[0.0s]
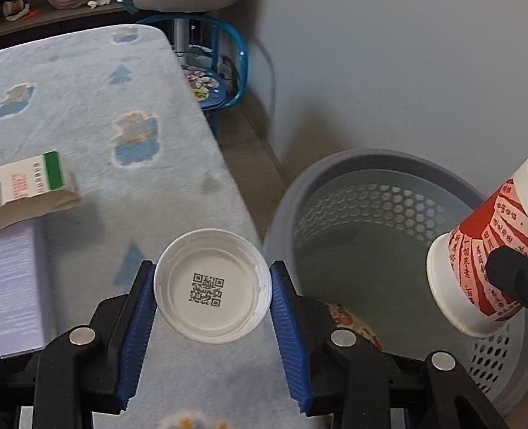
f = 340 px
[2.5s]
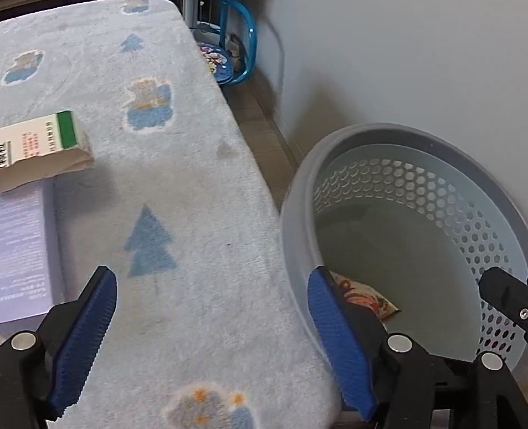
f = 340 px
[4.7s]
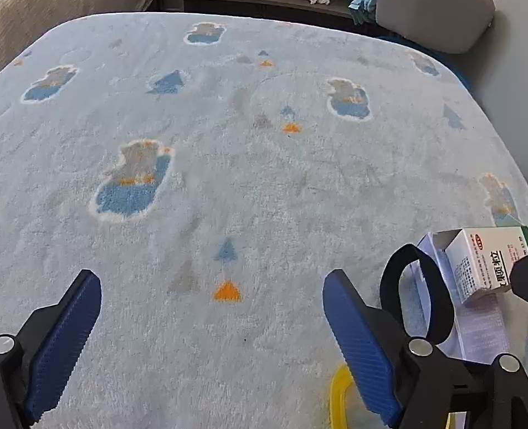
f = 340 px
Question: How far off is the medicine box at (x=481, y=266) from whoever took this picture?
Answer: about 15.8 cm

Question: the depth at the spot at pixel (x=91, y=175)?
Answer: about 24.3 cm

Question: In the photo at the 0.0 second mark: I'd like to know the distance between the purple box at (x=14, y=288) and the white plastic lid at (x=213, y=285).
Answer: about 14.5 cm

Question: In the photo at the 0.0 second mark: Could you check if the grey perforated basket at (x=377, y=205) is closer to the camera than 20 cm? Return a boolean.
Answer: false

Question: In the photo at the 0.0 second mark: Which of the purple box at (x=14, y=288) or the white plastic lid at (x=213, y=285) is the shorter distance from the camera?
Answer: the white plastic lid

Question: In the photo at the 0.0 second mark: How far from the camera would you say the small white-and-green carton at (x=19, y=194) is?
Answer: about 18.1 cm

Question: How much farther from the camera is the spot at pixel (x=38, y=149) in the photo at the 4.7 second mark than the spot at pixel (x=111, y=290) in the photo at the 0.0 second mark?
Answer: 3.9 cm

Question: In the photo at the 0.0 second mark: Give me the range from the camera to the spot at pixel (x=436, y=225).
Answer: about 34.8 cm

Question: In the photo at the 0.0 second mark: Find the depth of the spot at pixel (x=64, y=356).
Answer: about 6.4 cm

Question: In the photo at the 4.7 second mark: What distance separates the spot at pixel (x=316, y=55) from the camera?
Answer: about 42.3 cm

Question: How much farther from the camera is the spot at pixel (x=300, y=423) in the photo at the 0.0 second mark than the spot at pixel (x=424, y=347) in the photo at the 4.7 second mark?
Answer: 9.9 cm

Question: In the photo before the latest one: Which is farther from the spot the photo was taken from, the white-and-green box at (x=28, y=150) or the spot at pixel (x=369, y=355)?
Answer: the white-and-green box at (x=28, y=150)

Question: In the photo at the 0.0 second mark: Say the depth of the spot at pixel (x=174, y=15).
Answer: about 86.1 cm

